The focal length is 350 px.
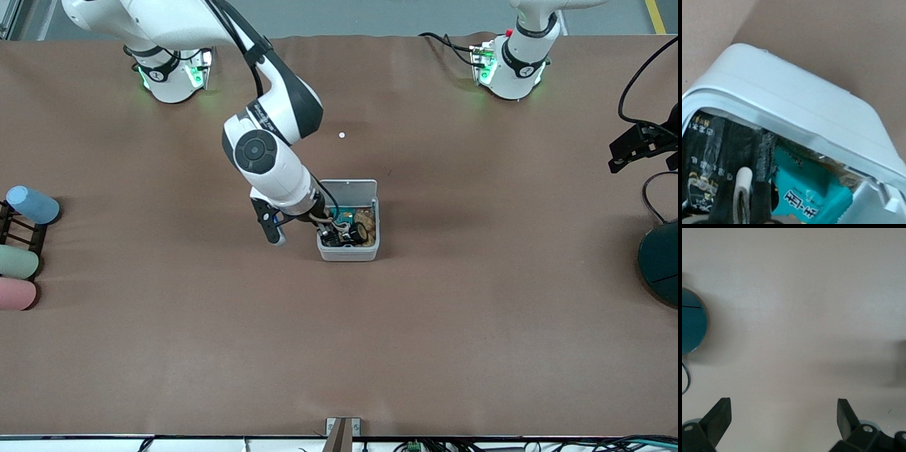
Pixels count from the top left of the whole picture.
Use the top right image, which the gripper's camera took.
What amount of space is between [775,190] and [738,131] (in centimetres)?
4.8

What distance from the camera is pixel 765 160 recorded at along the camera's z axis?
0.648 ft

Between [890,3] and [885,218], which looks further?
[890,3]

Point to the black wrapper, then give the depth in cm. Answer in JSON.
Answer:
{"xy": [702, 163], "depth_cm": 20.3}

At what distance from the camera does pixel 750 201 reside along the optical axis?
152 millimetres

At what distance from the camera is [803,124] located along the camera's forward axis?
7.21 inches

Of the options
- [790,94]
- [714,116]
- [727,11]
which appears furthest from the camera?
[727,11]

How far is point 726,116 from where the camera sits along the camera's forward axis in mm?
186

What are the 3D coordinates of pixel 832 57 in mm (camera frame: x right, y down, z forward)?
(31, -45, 281)

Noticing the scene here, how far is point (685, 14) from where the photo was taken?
26.6 centimetres

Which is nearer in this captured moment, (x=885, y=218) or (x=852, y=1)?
(x=885, y=218)

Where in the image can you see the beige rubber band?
[743,176]

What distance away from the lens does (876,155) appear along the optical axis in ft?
0.646

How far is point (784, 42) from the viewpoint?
276mm

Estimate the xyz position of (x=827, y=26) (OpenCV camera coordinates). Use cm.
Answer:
(2.6, -6.8, 27.0)

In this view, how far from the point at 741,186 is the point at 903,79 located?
0.185 m

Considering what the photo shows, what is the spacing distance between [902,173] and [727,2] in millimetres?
176

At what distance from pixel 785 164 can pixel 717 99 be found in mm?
69

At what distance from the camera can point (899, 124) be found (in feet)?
1.010
